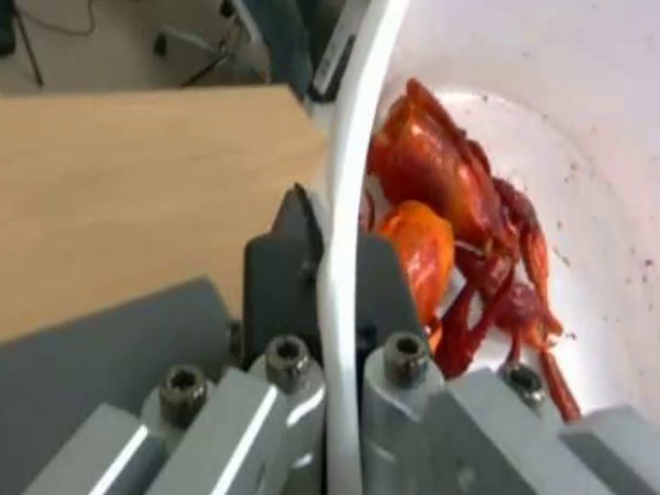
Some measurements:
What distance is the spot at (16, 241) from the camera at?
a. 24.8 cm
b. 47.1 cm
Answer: b
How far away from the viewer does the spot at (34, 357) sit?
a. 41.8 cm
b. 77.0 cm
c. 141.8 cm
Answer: a
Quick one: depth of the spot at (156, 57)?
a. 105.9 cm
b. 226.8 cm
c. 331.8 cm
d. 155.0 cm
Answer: b
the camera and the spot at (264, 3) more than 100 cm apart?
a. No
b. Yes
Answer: b
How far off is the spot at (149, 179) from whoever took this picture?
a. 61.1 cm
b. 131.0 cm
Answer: a
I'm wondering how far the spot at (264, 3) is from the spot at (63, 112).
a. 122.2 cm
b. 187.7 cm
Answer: a
